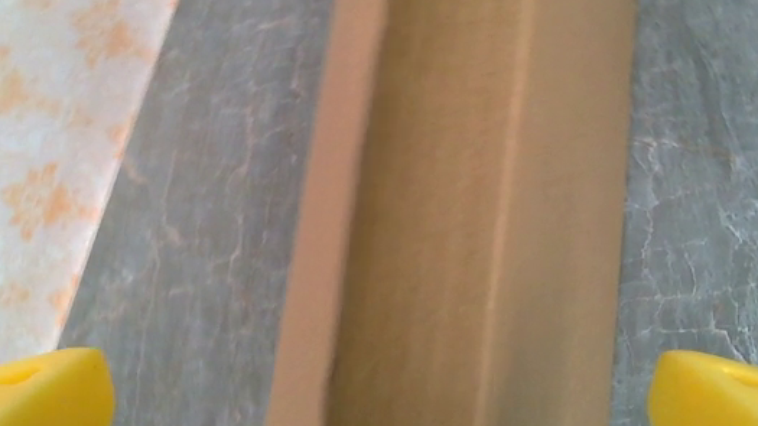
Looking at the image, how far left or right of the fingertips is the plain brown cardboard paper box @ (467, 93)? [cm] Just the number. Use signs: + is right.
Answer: 2.2
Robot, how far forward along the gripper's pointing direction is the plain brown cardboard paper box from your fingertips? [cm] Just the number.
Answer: 6.8
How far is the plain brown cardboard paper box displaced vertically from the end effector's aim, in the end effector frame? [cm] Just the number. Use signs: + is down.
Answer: -2.6
